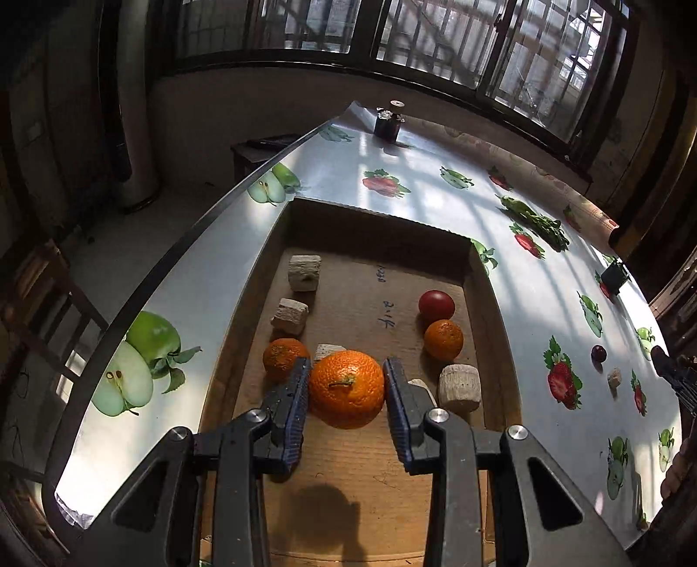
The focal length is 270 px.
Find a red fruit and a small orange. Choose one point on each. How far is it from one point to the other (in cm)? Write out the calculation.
Red fruit: pixel (437, 304), depth ≈ 21.5 cm
Small orange: pixel (443, 339), depth ≈ 19.2 cm
Gap across the image ≈ 2.6 cm
Depth gap = 21.5 - 19.2 = 2.3 cm
Distance = √(gap across the image² + depth gap²) = √(2.6² + 2.3²) = 3.5 cm
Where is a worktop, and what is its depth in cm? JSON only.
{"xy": [475, 211], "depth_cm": 39.5}
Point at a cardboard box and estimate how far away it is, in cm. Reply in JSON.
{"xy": [488, 305], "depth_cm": 22.5}
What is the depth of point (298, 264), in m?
0.209
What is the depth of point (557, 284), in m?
0.326
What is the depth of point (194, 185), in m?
1.544
